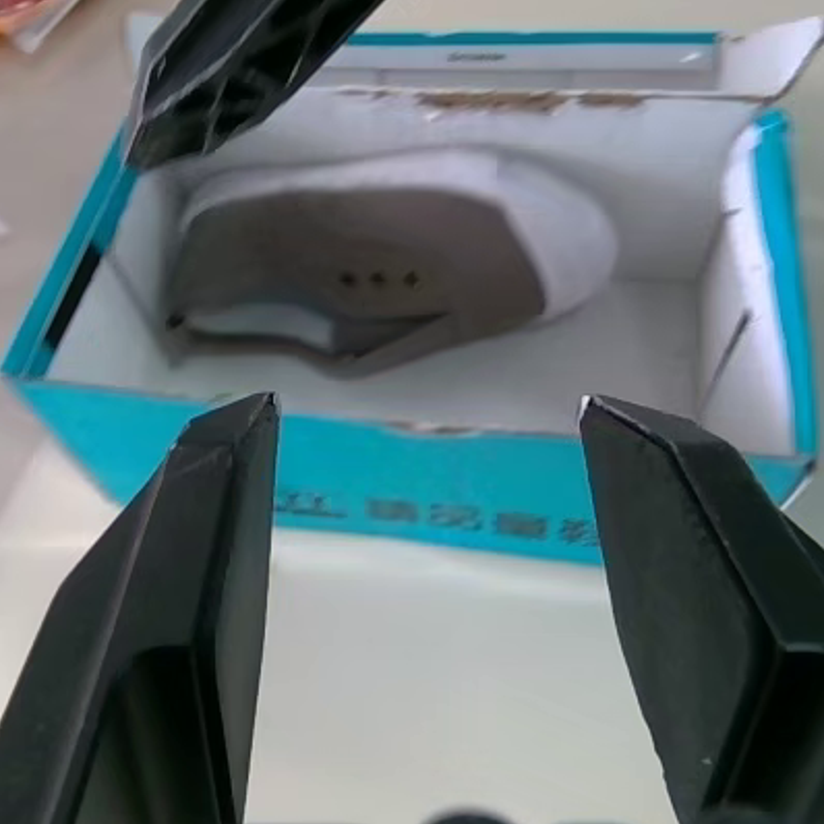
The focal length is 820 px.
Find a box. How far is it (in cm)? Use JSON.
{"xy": [454, 448], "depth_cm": 19.8}
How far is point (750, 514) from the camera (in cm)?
6.9
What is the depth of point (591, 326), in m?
0.289
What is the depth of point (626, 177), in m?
0.265
